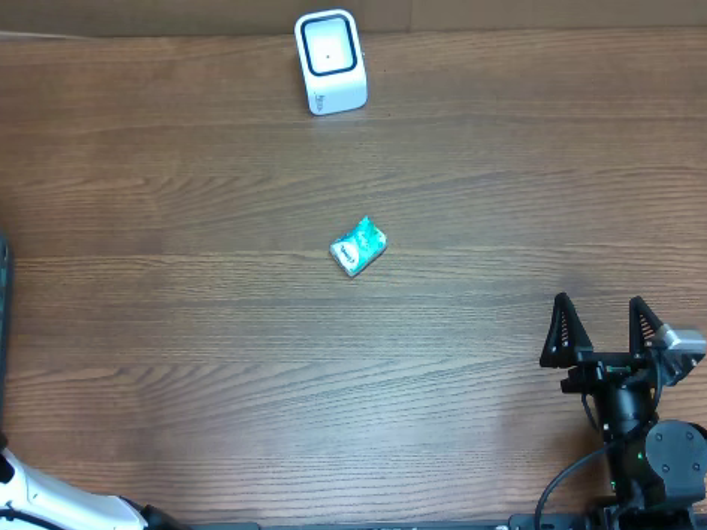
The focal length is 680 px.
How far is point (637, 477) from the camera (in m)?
0.628
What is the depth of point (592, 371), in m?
0.678
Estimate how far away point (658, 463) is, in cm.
58.7
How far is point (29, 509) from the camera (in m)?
0.547
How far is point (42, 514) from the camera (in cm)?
55.9
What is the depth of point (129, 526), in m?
0.650
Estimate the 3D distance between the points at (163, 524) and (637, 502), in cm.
46.3
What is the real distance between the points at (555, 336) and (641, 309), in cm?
10.8
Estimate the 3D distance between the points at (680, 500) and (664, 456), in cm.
3.8
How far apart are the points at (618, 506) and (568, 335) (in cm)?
16.9
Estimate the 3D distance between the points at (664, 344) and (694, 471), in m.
0.172
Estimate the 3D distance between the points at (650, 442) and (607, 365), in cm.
10.2
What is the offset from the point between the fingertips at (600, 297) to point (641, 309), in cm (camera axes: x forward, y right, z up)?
0.1, 4.7, -1.3
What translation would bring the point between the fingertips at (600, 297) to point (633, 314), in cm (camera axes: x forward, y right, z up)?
1.5, 4.2, -1.9
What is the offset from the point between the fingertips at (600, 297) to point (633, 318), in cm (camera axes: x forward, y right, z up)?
1.5, 4.2, -2.4
